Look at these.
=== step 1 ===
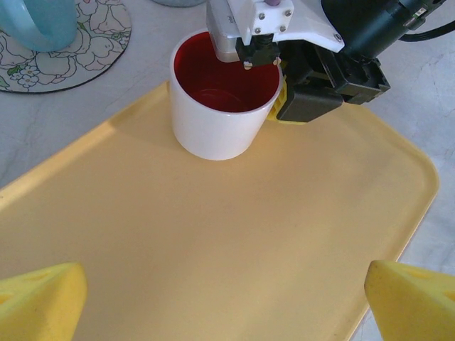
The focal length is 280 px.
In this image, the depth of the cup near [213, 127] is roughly 0.212 m.
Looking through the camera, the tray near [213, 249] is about 0.233 m away.
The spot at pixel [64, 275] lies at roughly 0.081 m from the camera.
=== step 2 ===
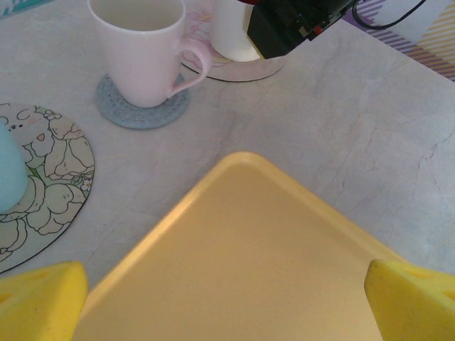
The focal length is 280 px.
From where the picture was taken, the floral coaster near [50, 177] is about 0.259 m away.
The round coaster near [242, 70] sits 0.374 m from the camera.
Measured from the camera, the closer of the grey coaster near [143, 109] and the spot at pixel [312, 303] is the spot at pixel [312, 303].
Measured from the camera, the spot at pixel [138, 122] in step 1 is 0.267 m away.
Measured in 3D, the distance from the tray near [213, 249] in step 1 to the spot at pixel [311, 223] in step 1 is 0.092 m.
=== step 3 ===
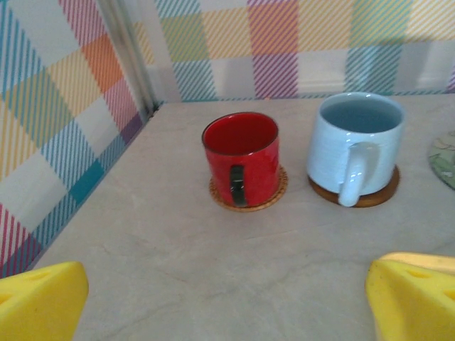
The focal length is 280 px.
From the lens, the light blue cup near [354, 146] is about 0.277 m away.
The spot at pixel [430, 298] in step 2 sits 0.065 m from the camera.
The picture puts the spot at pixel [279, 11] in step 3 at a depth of 0.485 m.
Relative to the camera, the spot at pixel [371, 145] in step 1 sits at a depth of 0.299 m.
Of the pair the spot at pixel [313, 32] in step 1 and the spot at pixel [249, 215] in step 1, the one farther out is the spot at pixel [249, 215] in step 1.
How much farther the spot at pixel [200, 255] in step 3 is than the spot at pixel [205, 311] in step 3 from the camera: 0.048 m.
